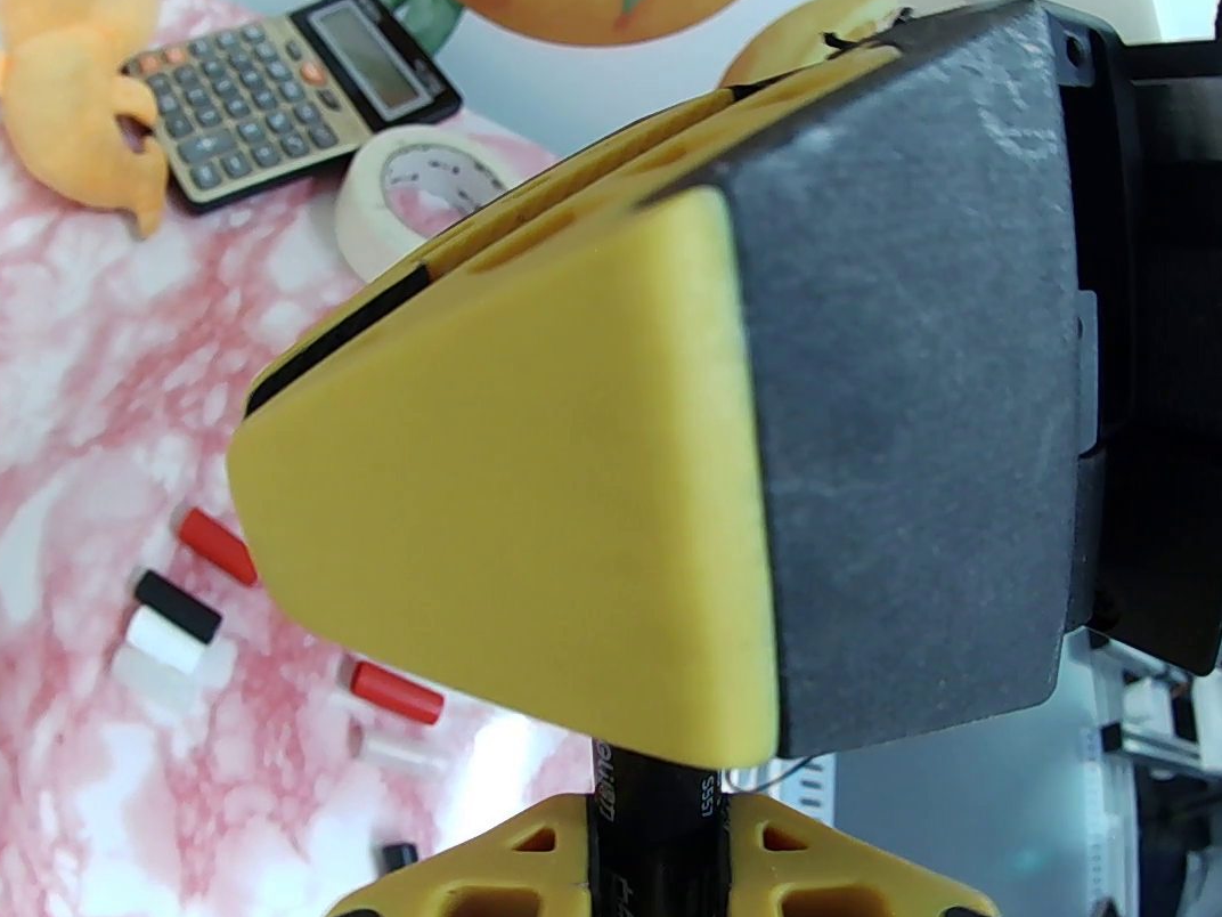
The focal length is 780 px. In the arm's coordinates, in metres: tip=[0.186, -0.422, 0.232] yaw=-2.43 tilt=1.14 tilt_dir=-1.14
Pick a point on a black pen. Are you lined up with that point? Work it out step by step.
Black pen: pixel (654, 889)
Spot straight below the gripper: (617, 802)
Error right in the image: about 0.002 m
Error up in the image: about -0.011 m
Image right, in the arm's axes = (cos(yaw), sin(yaw)) = (cos(-2.43), sin(-2.43)) = (-0.757, -0.653)
Image up, in the arm's axes = (-sin(yaw), cos(yaw)) = (0.653, -0.757)
Move = error right * image right + error up * image up = 0.002 * (-0.757, -0.653) + (-0.011) * (0.653, -0.757) = (-0.009, 0.007) m
Target = tip + move = (0.186, -0.422) + (-0.009, 0.007) = (0.177, -0.415) m
Distance to move = sqrt((-0.009)^2 + 0.007^2) = 0.011 m
Lined up (within 0.02 m)? 0.011 < 0.02, so yes
